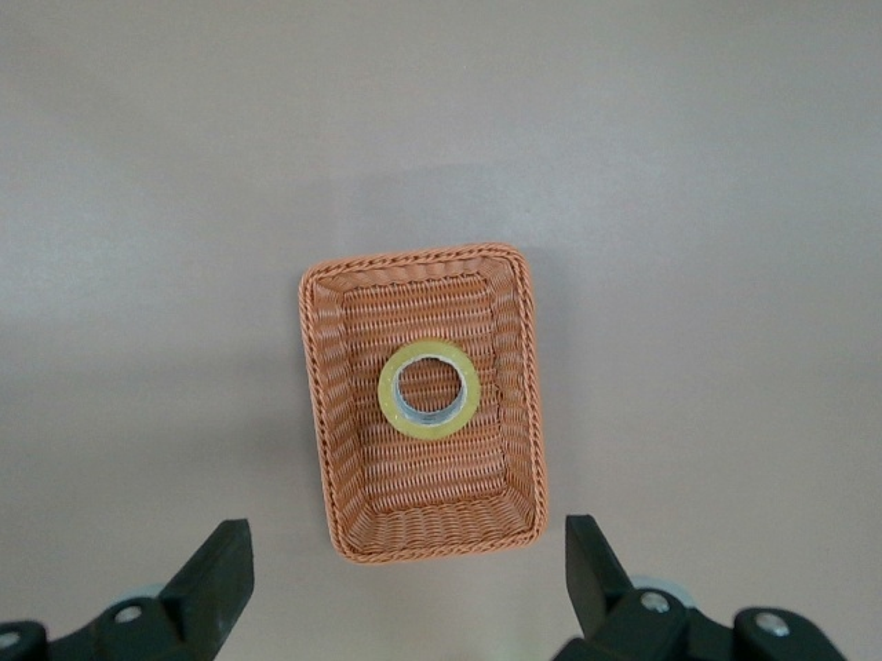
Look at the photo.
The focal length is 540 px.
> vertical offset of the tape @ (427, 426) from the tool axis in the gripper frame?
Down by 93 millimeters
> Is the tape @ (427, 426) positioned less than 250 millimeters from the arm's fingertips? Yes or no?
No
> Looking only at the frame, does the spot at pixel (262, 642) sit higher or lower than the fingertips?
Lower
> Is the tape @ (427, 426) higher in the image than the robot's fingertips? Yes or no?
Yes
